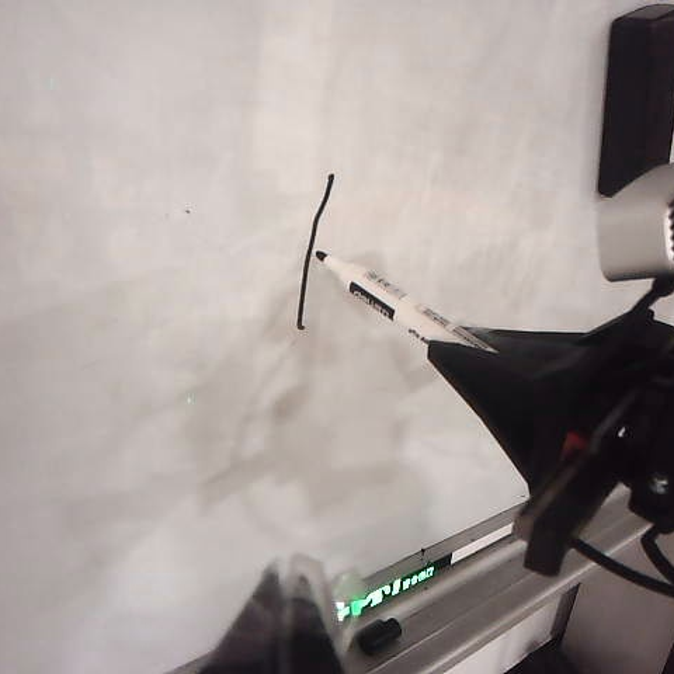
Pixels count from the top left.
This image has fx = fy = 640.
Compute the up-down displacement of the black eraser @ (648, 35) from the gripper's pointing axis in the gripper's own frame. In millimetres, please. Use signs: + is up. 52
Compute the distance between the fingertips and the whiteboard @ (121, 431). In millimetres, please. 236
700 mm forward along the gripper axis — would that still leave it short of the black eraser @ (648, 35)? No.
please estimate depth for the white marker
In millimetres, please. 324
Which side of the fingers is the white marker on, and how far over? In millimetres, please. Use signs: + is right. 18
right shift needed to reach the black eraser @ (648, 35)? Yes.
